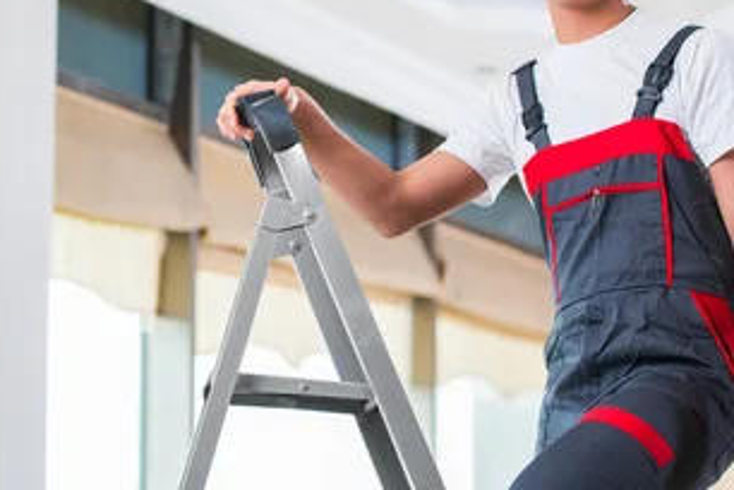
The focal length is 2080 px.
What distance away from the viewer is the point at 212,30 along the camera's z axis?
590 cm

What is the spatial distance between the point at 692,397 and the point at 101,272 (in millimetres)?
3401

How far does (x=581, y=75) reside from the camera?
234 centimetres

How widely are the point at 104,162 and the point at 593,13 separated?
3187 mm

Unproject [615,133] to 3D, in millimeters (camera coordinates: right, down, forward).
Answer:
(269, -121, 2285)

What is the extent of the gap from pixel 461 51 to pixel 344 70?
42 cm

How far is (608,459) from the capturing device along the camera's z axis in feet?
6.88

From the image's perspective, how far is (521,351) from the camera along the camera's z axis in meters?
8.26

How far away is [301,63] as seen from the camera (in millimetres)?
6336

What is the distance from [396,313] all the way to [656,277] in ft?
16.7

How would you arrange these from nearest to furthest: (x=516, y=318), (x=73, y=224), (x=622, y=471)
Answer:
(x=622, y=471) → (x=73, y=224) → (x=516, y=318)

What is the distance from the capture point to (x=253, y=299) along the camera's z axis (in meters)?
2.38

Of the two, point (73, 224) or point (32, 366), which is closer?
point (32, 366)

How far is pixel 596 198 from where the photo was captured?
2.28 meters

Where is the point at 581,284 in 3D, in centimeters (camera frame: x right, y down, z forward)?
(23, 4, 230)

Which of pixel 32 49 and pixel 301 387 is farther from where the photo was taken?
pixel 32 49

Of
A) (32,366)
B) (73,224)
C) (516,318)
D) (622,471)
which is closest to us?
(622,471)

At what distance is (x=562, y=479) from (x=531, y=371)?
6.24 m

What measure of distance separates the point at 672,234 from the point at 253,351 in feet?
13.5

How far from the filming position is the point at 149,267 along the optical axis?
18.6 ft

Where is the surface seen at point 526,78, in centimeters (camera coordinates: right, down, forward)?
(18, -19, 241)

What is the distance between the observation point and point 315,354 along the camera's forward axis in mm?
6607
